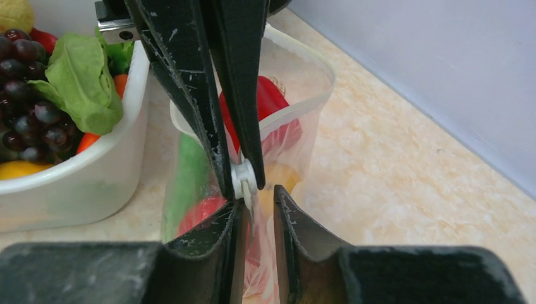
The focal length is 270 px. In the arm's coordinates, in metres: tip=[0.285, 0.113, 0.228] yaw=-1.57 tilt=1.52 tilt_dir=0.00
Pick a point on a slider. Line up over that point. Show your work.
Slider: at (244, 179)
Where the gripper would land: (235, 283)
Offset right in the image ≈ -0.011 m, after correcting for the viewing angle (in raw pixels, the point is right of the landing spot)
Offset up in the image ≈ -0.013 m, after correcting for the viewing angle (in raw pixels, the point is above the landing spot)
Image right, in the arm's axes = (cos(yaw), sin(yaw)) = (cos(-1.57), sin(-1.57)) = (0.001, -1.000)
Image up, in the arm's axes = (-sin(yaw), cos(yaw)) = (1.000, 0.001)
Move = offset right × image right + offset up × image up = -0.011 × (0.001, -1.000) + (-0.013) × (1.000, 0.001) = (-0.013, 0.011) m
Target = tip + move = (0.285, 0.113) + (-0.013, 0.011) = (0.272, 0.124) m
Length of the move = √((-0.013)² + 0.011²) = 0.017 m
Lined up before moving (within 0.02 m)? 0.017 < 0.02, so yes
